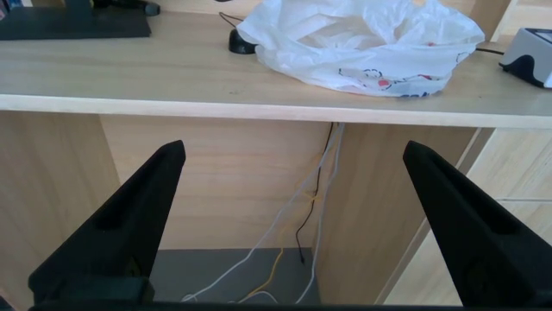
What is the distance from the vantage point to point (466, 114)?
372 mm

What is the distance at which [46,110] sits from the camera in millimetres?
347

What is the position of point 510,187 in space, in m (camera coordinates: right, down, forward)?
(0.403, 0.049, 0.468)

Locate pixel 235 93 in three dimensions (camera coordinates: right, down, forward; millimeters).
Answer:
(-53, -86, 366)

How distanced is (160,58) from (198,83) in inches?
4.02

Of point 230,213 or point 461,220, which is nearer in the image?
point 461,220

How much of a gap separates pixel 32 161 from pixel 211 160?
0.462 m

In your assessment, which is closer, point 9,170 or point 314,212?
point 9,170

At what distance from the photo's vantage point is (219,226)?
44.84 inches

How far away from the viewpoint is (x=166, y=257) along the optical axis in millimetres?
1145

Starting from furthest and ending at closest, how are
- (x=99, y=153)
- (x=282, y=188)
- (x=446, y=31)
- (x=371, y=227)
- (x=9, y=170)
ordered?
(x=282, y=188)
(x=99, y=153)
(x=371, y=227)
(x=9, y=170)
(x=446, y=31)

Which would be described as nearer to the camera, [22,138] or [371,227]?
[22,138]

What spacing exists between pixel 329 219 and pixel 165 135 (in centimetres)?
61.1

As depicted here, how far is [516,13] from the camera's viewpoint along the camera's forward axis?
654mm

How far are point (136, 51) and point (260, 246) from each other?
38.14 inches

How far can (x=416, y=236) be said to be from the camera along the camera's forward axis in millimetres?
502

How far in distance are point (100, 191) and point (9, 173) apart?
0.307 metres

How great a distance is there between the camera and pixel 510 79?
469 mm

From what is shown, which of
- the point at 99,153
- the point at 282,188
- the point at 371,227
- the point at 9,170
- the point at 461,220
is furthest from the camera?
the point at 282,188

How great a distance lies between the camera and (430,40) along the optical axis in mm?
411

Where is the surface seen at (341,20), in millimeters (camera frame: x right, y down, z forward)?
(115, -242, 482)

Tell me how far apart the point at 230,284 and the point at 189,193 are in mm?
403

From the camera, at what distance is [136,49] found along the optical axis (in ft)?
1.465
